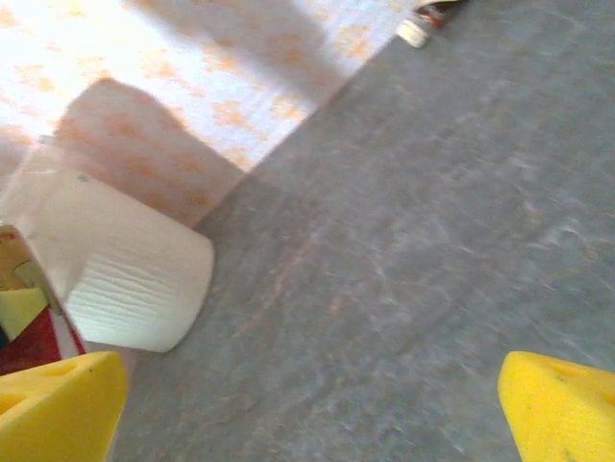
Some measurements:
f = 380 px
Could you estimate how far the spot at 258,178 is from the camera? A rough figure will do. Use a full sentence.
Relative to the camera, the spot at 258,178 sits at a depth of 0.65 m.
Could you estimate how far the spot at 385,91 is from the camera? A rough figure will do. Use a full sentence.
Relative to the camera, the spot at 385,91 sits at a depth of 0.47 m.
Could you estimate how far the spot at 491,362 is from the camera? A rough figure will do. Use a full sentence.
Relative to the camera, the spot at 491,362 sits at a depth of 0.24 m.
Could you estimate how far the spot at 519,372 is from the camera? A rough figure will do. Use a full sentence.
Relative to the camera, the spot at 519,372 sits at a depth of 0.09 m.
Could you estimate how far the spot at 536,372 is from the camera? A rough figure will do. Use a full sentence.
Relative to the camera, the spot at 536,372 sits at a depth of 0.08 m.
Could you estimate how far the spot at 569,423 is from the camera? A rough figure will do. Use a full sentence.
Relative to the camera, the spot at 569,423 sits at a depth of 0.07 m.
